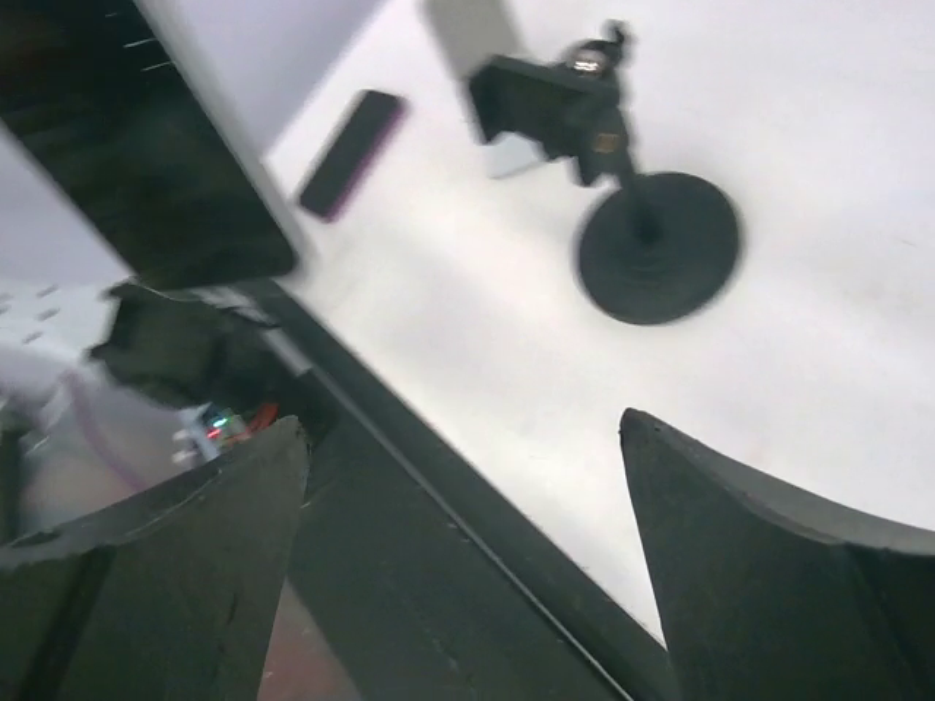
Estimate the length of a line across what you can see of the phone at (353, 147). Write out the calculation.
Actual span ≈ 14.2 cm
Edges: (313, 212), (388, 94)
Span in pixels = √((388 − 313)² + (212 − 94)²) = 140 px
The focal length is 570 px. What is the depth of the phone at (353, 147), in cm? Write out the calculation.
Distance from the camera = focal length × actual span / span in pixels = 570 × 14.2 / 140 = 57.8 cm
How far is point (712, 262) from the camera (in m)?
0.362
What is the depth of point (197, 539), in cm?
8.9
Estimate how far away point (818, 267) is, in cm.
34.2
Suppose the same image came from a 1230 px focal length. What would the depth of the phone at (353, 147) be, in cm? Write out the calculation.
Distance from the camera = focal length × actual span / span in pixels = 1230 × 14.2 / 140 = 124.8 cm
